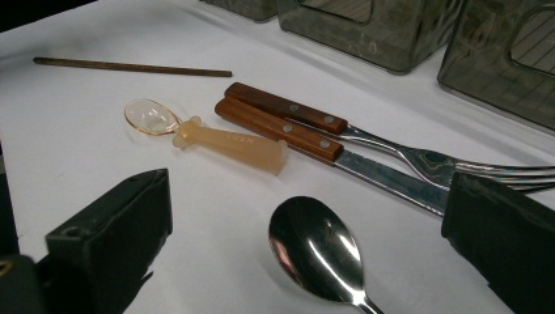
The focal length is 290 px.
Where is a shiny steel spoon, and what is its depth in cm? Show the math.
Position in the image: (317, 251)
Opposite edges: (299, 284), (354, 239)
Apparent span = √((354 − 299)² + (284 − 239)²) = 71 px
Physical span ≈ 3.2 cm
Distance from the camera = focal length × physical span ÷ apparent span = 290 × 3.2 ÷ 71 = 13.1 cm
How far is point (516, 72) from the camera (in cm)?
15.9
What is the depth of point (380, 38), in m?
0.21
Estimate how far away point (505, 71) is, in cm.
16.3
